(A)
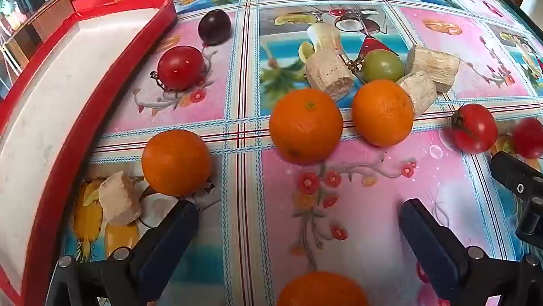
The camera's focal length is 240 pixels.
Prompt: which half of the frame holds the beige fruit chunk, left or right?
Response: Left

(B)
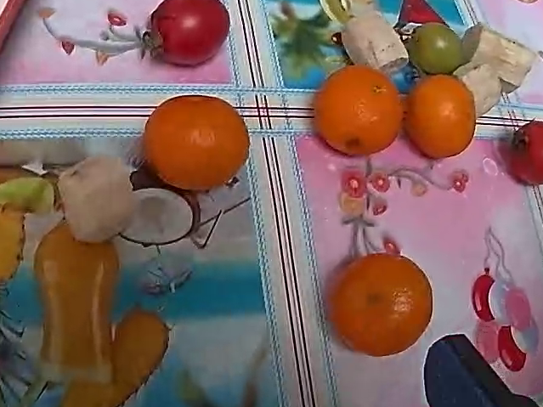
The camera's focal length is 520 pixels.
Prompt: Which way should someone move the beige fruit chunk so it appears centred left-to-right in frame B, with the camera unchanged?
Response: Right

